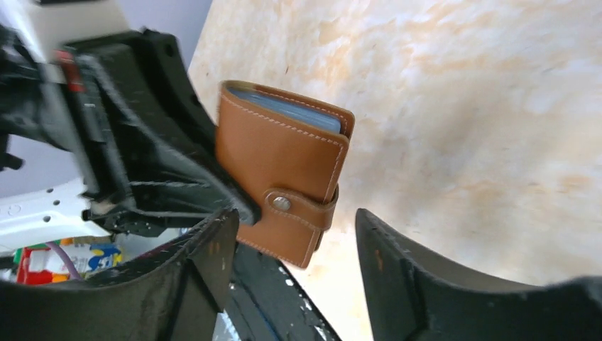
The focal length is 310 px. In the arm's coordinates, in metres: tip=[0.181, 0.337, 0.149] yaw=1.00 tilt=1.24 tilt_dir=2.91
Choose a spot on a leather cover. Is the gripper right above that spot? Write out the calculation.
Leather cover: at (281, 155)
Going straight down, the gripper lands at: (331, 218)
Offset right in the image ~ -0.007 m
Offset up in the image ~ 0.031 m
Image right, in the arm's axes = (cos(yaw), sin(yaw)) = (cos(1.00), sin(1.00)) = (0.540, 0.841)
Image up, in the arm's axes = (-sin(yaw), cos(yaw)) = (-0.841, 0.540)
Move = offset right * image right + offset up * image up = -0.007 * (0.540, 0.841) + 0.031 * (-0.841, 0.540) = (-0.030, 0.011) m
New position = tip + move = (0.181, 0.337) + (-0.030, 0.011) = (0.151, 0.348) m
Distance to move = sqrt((-0.030)**2 + 0.011**2) = 0.032 m
Lined up (within 0.02 m)? 0.032 >= 0.02, so no
